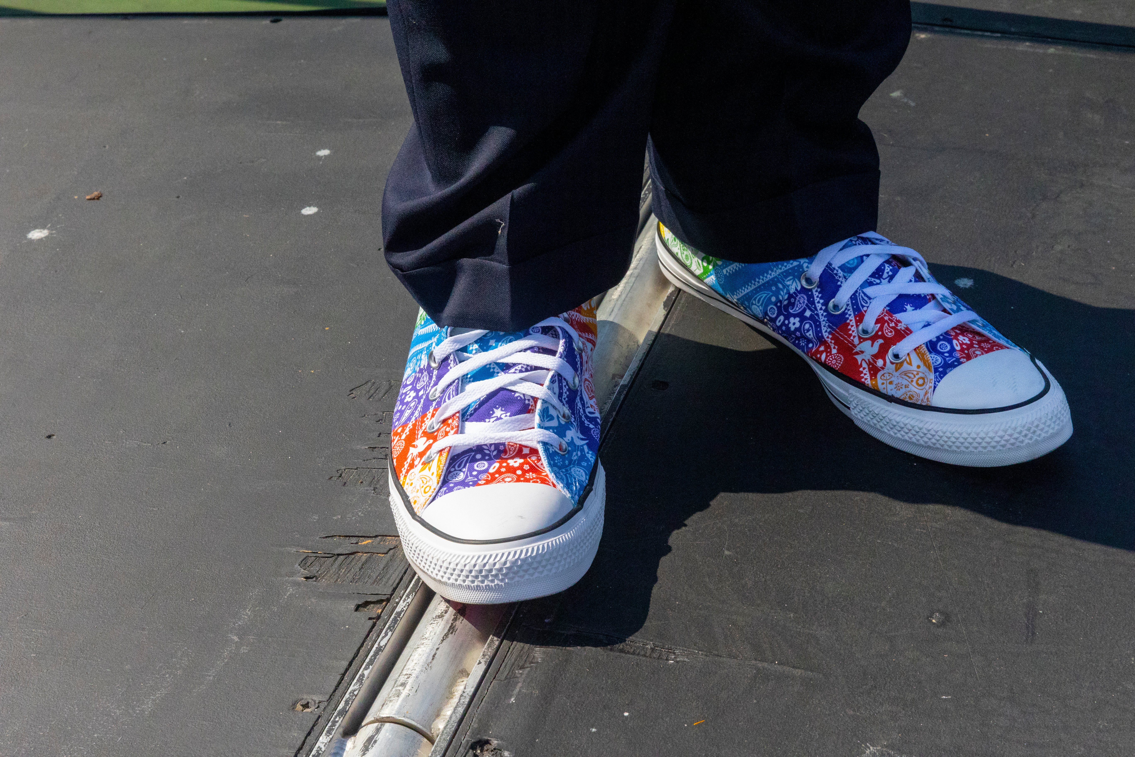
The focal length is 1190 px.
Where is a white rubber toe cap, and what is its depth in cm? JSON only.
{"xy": [497, 511], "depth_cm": 62.2}
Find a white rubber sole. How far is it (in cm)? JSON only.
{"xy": [917, 421], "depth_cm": 69.0}
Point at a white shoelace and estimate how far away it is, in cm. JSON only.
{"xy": [887, 293], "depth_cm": 71.8}
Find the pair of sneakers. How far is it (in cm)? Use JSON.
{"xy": [544, 411], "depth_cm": 66.2}
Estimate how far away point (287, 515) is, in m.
0.693
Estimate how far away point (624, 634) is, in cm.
61.9
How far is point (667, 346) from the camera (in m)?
0.793
